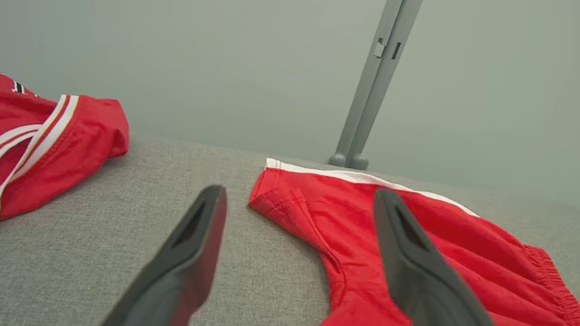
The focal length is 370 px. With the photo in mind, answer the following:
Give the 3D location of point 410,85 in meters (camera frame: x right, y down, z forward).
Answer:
(0.243, -0.156, 0.764)

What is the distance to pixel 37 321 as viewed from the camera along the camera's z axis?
0.196 m

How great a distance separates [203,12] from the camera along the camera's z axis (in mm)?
599

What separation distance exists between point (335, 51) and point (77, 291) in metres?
0.602

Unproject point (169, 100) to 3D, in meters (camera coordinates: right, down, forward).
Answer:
(-0.213, -0.110, 0.658)

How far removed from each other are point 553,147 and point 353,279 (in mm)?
850

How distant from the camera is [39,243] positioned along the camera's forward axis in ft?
0.792

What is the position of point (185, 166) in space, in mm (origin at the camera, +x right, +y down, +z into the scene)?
(-106, 3, 373)

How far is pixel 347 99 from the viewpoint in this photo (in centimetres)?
76.1

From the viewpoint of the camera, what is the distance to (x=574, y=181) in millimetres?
929

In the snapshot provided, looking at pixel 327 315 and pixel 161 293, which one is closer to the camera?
pixel 161 293

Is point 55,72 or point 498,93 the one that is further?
point 498,93

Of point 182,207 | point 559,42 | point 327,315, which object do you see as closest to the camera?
point 327,315

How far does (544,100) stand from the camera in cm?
80.8

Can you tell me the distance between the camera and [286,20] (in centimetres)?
64.4

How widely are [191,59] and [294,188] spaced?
0.394 m

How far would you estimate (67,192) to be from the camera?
292 mm

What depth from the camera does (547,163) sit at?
2.929ft

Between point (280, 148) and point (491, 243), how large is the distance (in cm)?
51.8

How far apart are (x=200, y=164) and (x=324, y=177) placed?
0.129 meters

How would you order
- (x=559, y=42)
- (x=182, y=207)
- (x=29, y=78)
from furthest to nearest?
(x=559, y=42) > (x=29, y=78) > (x=182, y=207)

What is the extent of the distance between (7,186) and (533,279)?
16.23 inches

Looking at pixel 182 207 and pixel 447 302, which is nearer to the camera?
pixel 447 302
